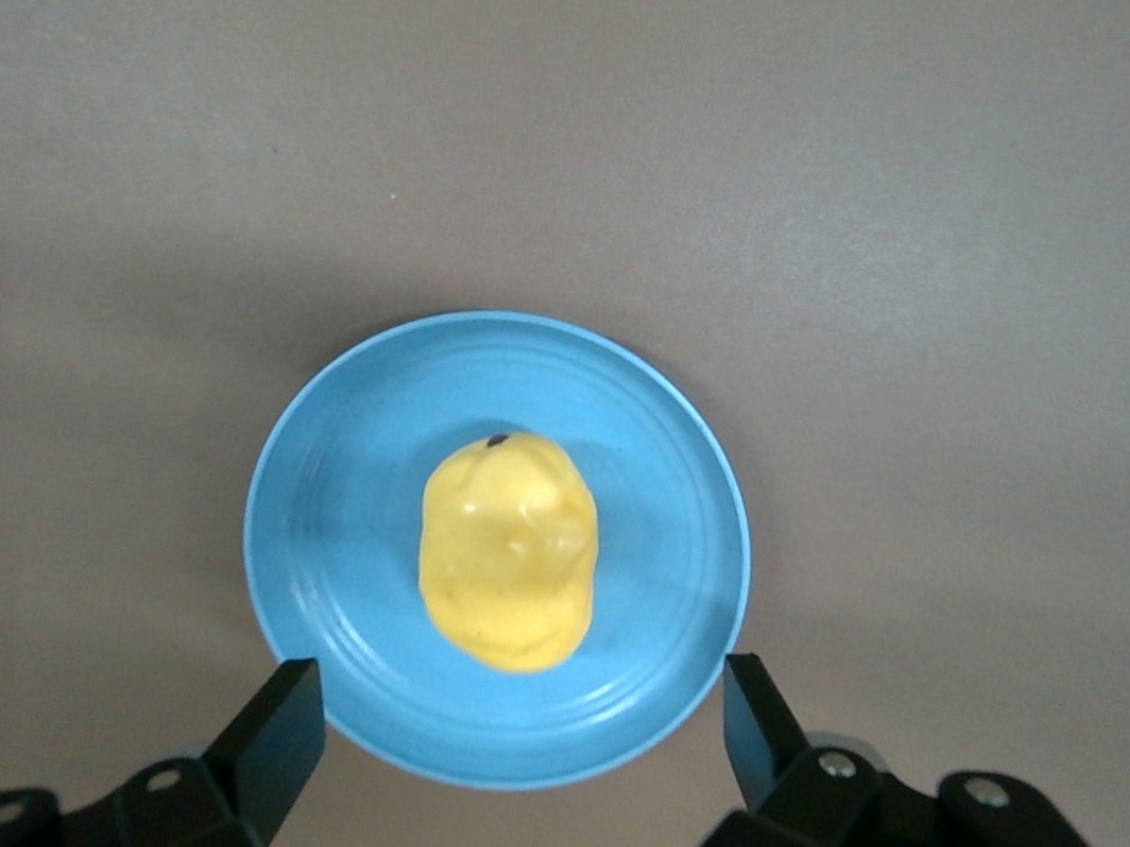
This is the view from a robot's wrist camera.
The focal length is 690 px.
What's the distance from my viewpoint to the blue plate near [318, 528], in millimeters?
about 278 mm

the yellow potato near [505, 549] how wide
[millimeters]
about 61 mm

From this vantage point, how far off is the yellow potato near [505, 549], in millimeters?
about 230 mm

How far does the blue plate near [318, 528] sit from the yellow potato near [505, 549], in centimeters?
about 9.5 cm

